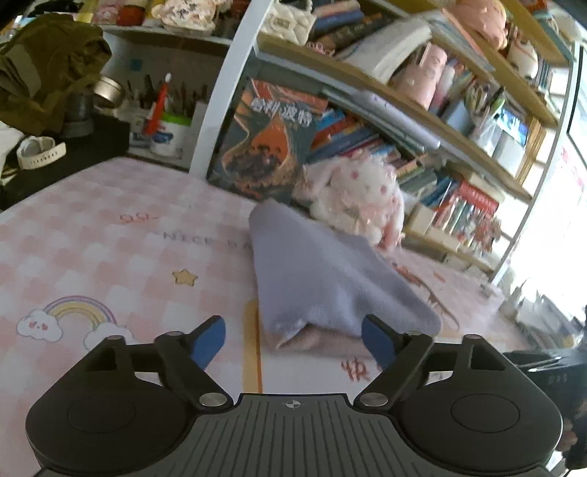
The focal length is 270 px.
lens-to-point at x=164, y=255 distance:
27 centimetres
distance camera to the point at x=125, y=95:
50 centimetres
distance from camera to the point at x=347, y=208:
53 centimetres
